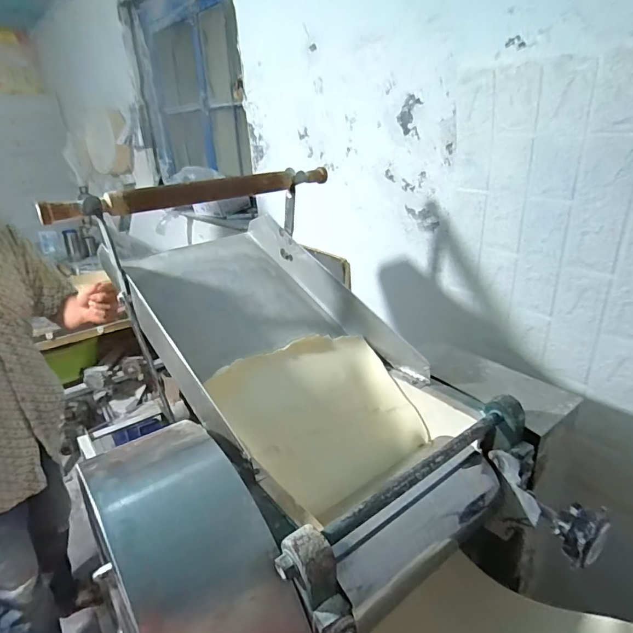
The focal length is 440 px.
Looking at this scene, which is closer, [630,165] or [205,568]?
[205,568]

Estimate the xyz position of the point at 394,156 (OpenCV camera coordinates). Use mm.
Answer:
(163, -334, 917)

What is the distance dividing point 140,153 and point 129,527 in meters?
1.96

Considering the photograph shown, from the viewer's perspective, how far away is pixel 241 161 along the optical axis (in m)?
1.55

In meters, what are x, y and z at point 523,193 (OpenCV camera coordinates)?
(0.340, -0.202, 0.718)

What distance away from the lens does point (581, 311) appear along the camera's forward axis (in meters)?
0.70

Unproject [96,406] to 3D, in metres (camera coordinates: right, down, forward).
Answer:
(-1.081, 0.440, 2.156)

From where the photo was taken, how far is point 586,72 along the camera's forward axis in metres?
0.60

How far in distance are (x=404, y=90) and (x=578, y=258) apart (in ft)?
1.50

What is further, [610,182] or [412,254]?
[412,254]

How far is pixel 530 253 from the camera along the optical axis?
738 millimetres

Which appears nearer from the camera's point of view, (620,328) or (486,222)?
(620,328)

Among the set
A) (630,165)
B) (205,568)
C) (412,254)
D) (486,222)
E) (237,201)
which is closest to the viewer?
(205,568)

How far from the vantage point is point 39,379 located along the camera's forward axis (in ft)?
3.47

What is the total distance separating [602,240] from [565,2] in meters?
0.34

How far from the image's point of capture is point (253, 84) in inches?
47.24

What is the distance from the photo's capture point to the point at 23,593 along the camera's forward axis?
106.3 centimetres

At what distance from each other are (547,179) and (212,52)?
1266 mm

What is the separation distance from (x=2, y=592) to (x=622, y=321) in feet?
4.62

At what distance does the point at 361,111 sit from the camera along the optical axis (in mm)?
949

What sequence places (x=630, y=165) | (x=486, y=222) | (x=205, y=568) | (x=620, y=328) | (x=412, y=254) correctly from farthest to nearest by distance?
(x=412, y=254), (x=486, y=222), (x=620, y=328), (x=630, y=165), (x=205, y=568)

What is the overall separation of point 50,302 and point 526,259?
3.570 ft

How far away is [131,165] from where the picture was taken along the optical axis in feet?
6.90
